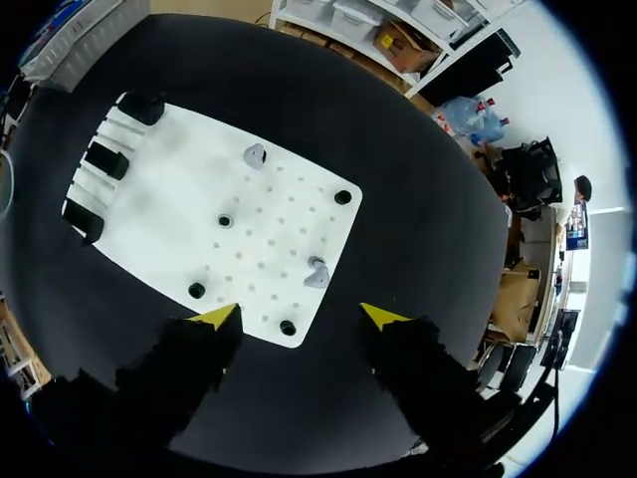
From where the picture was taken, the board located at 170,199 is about 5.8 in away.
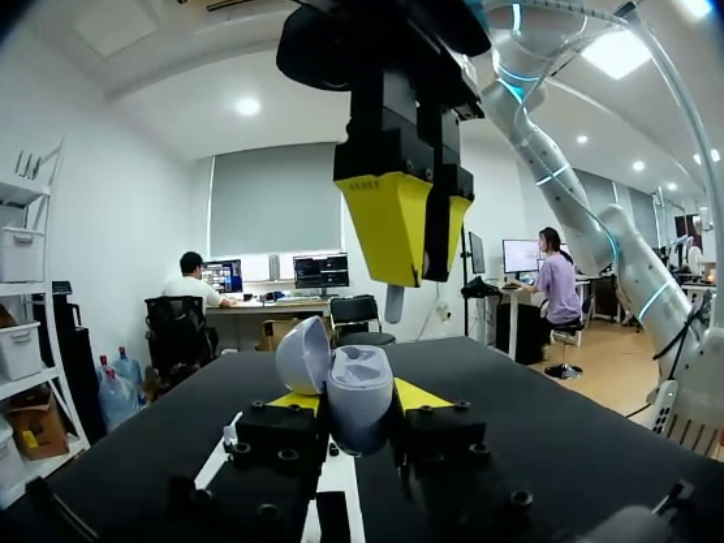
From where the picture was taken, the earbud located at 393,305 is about 4.3 in away.
